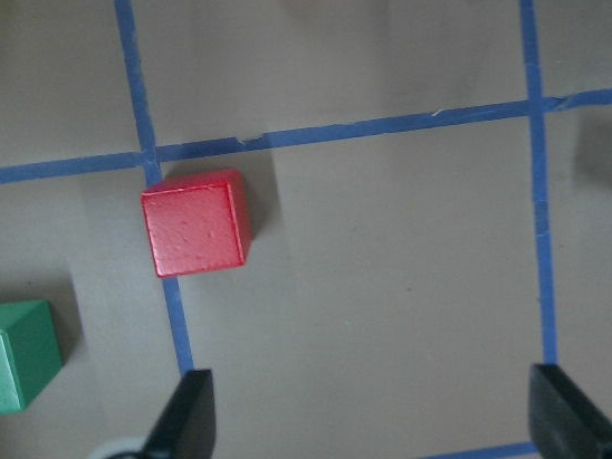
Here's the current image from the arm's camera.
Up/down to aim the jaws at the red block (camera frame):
Up
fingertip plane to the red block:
5 inches
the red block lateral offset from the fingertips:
3 inches left
